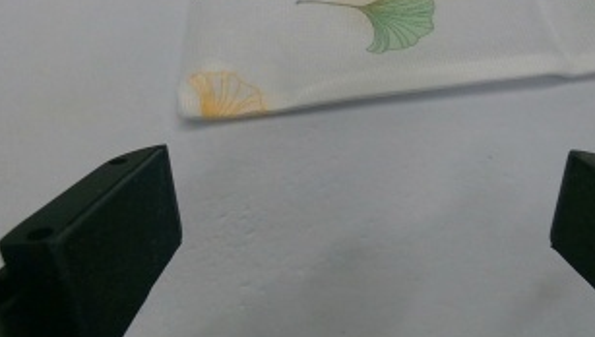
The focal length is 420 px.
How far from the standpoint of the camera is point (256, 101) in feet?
0.587

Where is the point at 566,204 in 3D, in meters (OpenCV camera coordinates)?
(0.060, 0.008, 0.088)

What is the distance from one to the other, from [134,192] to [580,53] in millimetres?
178

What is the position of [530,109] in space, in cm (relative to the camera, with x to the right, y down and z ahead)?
(9.1, -2.3, 15.6)

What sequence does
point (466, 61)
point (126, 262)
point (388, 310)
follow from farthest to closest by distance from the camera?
1. point (466, 61)
2. point (388, 310)
3. point (126, 262)

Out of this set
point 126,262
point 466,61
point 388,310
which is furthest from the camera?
point 466,61

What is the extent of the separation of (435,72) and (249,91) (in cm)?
7.9

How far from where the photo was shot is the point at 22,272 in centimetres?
6.6

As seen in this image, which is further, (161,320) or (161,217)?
(161,320)

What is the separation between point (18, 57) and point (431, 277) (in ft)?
0.705

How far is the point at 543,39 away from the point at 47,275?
0.191 metres

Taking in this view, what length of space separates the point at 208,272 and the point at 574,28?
180 millimetres

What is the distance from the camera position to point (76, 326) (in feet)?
0.224

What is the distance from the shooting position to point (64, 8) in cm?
22.9

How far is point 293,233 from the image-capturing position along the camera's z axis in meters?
0.148

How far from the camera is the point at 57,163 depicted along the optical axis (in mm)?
181

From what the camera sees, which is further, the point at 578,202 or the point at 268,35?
the point at 268,35

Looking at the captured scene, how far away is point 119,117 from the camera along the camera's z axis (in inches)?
7.38

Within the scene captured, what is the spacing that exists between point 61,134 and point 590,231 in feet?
0.637

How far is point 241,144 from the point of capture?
0.558ft

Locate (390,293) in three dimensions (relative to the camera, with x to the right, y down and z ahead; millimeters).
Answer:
(30, 40, 132)

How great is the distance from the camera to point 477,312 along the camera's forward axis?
12.5 cm

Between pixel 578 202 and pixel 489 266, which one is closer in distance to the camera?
pixel 578 202
